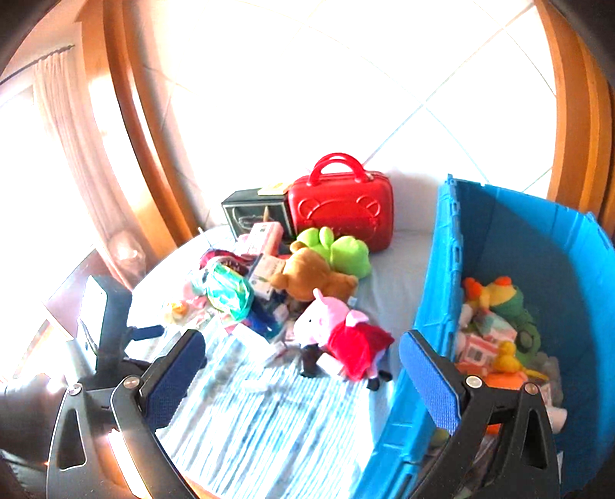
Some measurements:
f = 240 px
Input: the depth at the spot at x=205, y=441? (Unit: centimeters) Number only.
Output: 35.7
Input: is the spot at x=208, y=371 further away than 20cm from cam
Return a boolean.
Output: True
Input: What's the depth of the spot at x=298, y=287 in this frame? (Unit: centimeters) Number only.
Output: 50.3
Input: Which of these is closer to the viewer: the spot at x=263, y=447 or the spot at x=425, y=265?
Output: spot at x=263, y=447
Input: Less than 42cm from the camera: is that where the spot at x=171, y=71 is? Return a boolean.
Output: False
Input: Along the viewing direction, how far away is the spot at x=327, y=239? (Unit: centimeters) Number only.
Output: 58.3
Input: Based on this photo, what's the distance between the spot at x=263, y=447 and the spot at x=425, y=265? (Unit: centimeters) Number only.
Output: 61.6
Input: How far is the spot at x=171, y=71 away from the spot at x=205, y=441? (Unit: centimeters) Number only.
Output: 114.7
